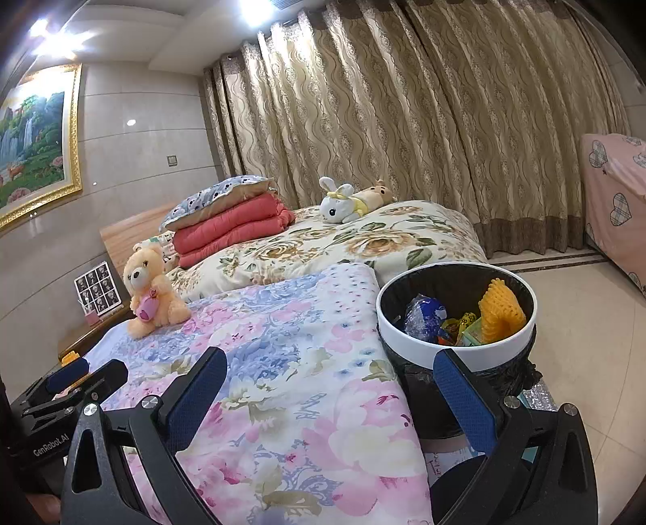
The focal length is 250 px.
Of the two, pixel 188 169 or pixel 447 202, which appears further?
pixel 188 169

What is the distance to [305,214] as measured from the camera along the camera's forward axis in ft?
4.616

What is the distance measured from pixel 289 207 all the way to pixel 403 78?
1.248 metres

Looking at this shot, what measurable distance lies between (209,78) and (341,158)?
1.578m

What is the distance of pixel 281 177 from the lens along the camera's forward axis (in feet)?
5.700

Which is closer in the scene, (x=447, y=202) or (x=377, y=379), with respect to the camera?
(x=377, y=379)

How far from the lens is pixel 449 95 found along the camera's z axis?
1.103 meters

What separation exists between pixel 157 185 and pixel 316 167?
3.861 feet

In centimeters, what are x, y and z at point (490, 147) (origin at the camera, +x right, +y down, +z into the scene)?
(102.4, -82.3, 116.6)

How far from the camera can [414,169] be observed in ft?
4.774

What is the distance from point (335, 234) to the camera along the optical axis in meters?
0.792

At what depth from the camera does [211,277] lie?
830 mm

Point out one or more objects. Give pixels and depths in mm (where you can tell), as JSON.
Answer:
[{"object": "white-rimmed trash bin", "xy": [462, 352]}, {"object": "blue wrapper", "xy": [424, 317], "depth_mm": 296}, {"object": "orange foam net", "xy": [501, 311]}]

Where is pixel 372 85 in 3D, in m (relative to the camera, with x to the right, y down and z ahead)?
(0.284, -1.254, 1.247)

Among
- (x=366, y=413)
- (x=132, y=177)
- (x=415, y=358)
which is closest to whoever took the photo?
(x=366, y=413)

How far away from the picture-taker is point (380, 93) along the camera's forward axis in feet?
4.192

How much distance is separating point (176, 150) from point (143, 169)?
36.5cm

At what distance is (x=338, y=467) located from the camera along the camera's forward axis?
14.8cm
